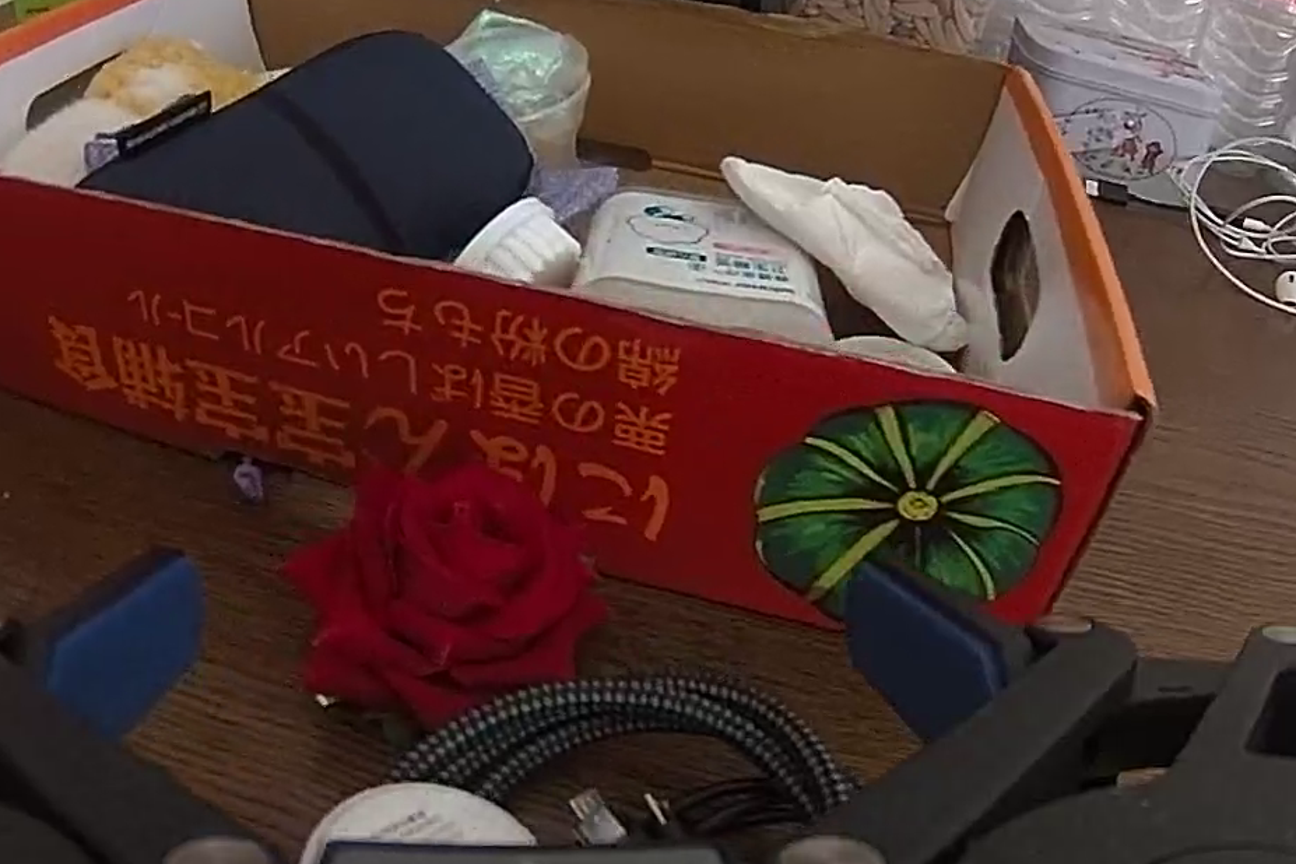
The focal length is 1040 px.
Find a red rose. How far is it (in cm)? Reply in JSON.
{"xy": [452, 593], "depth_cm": 17.6}
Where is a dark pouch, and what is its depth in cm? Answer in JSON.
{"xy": [319, 146], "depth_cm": 27.2}
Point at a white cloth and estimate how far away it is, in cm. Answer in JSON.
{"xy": [850, 229], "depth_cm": 26.7}
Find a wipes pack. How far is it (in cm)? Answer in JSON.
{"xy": [696, 257], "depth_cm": 25.5}
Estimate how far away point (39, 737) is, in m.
0.067
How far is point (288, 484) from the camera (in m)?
0.240
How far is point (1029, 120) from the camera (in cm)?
30.6
